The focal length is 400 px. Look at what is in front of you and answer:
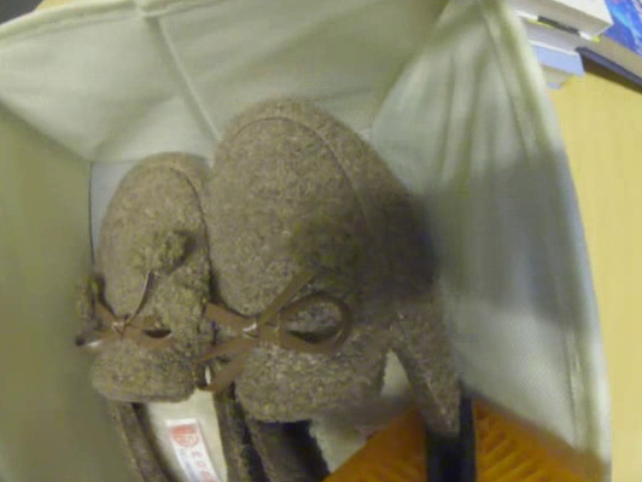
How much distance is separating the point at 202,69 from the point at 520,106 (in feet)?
0.383

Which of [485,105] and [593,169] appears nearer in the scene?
[485,105]

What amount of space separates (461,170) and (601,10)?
0.784 ft

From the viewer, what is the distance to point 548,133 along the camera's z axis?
80mm

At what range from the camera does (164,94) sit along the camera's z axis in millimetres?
149

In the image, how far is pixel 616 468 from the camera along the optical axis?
9.26 inches

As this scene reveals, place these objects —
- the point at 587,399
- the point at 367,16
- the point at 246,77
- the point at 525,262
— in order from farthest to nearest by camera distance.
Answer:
the point at 246,77, the point at 367,16, the point at 525,262, the point at 587,399

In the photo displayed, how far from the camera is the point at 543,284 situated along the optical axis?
0.294 ft

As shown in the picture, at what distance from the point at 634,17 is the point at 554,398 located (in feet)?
1.388

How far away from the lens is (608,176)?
27.7 cm

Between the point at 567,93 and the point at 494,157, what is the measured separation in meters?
0.275

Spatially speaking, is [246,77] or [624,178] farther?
[624,178]

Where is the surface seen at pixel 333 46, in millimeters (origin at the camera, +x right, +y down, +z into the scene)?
(-2, -85, 137)

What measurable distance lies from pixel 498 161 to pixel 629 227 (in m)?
0.274

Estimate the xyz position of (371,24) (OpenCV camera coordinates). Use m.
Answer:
(0.011, -0.090, 0.124)

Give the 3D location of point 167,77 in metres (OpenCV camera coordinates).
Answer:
(-0.067, -0.071, 0.137)

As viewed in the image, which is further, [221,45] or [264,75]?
[264,75]

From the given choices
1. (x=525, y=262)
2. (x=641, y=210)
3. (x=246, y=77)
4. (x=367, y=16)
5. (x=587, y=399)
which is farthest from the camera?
(x=641, y=210)

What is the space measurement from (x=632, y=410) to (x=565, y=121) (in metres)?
0.316

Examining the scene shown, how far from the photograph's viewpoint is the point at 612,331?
25.4cm

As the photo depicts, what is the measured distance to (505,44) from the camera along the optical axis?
0.289 ft

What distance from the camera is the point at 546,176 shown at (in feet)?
0.271

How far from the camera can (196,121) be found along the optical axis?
7.05 inches
